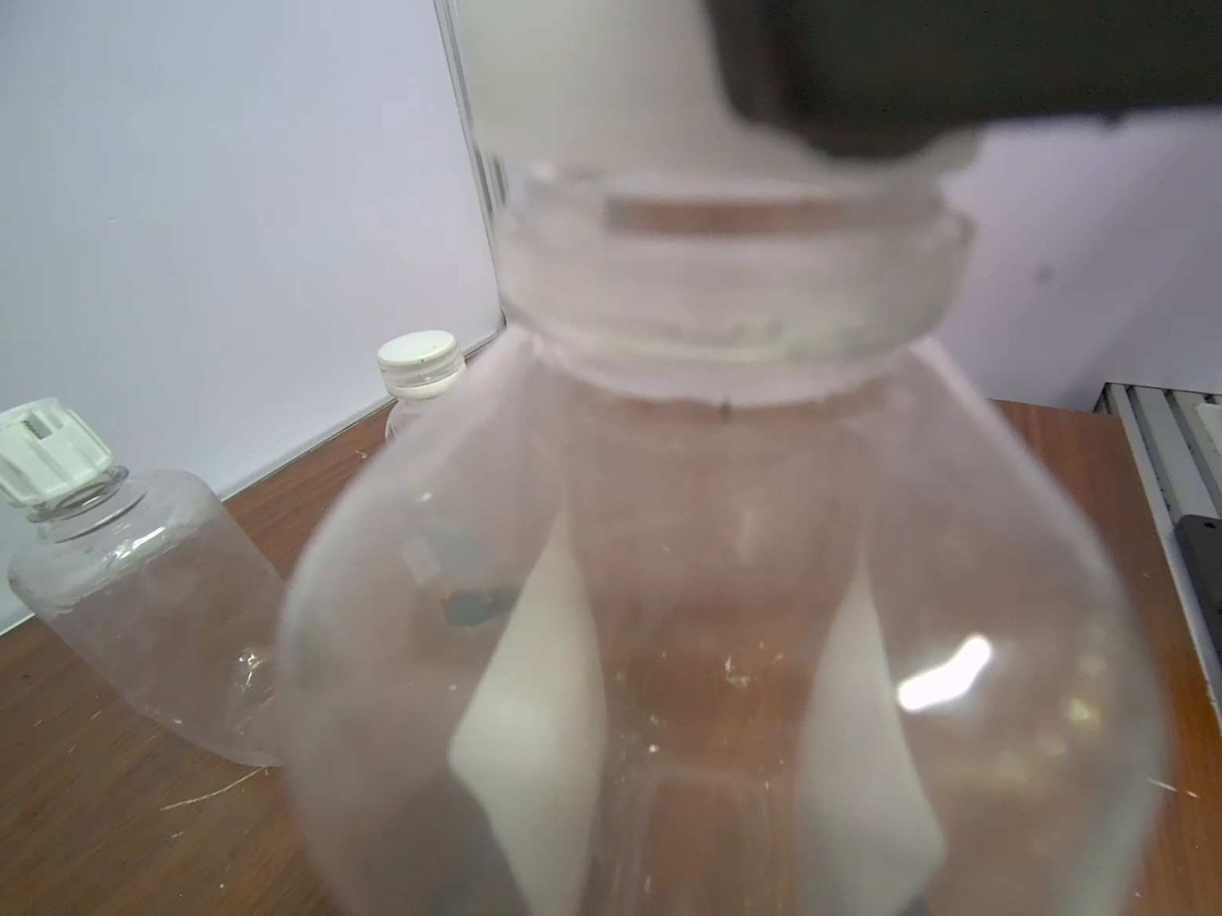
(1) How far off is the white cap at pixel (420, 363) from whoever took this picture, in centimeters? Roughly is fine. Number only.
Solution: 25
(2) gripper aperture needed for the white cap at pixel (420, 363), in centimeters? Roughly is fine. Number only.
Solution: 4
(3) What depth does the camera see the bottle at pixel (144, 575) at, in centimeters? Roughly is fine. Number only.
Solution: 21
